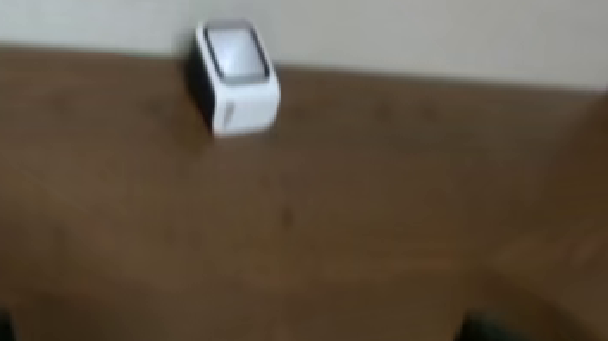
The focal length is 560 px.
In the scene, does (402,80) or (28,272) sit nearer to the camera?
(28,272)

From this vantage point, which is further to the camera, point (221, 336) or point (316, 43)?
point (316, 43)

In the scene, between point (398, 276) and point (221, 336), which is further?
point (398, 276)

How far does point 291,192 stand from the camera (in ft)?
2.137

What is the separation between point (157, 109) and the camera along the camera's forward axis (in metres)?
0.662

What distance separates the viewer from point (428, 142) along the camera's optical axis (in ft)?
2.667

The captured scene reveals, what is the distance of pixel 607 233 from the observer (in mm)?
817

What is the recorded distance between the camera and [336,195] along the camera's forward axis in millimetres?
676

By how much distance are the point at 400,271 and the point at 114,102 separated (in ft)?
1.242

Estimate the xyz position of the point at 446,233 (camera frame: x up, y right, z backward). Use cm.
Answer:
(-7.4, 16.7, -69.9)

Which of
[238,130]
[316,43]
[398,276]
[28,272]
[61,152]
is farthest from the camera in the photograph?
[316,43]

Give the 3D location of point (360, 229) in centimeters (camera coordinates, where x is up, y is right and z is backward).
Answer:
(-6.6, 6.1, -65.1)

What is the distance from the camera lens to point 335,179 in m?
0.691

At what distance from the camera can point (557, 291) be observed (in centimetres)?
70.3

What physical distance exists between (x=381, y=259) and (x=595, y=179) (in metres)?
0.446

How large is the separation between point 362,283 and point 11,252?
34.7 centimetres

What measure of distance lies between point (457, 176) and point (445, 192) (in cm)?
4.4

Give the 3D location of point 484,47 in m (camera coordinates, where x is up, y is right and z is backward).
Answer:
(0.197, 0.283, -0.926)

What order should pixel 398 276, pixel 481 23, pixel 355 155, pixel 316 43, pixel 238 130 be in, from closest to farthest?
pixel 398 276
pixel 238 130
pixel 355 155
pixel 316 43
pixel 481 23

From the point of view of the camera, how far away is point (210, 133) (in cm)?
66.8

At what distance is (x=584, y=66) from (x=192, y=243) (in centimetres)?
82.6

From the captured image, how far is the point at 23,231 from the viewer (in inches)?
19.29

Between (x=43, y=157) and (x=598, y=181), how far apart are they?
78.7 centimetres
